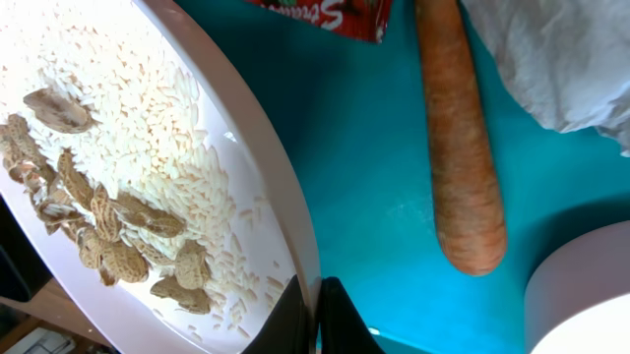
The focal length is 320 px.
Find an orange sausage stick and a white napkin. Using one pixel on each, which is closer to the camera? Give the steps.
Orange sausage stick: at (463, 147), depth ≈ 11.8 cm
White napkin: at (561, 59), depth ≈ 8.7 cm
Compare the depths: 8.7 < 11.8
Closer to the camera: white napkin
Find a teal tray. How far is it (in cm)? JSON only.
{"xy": [374, 198], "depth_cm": 16.3}
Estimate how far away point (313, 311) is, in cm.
7.8
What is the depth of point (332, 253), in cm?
18.8
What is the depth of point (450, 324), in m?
0.19
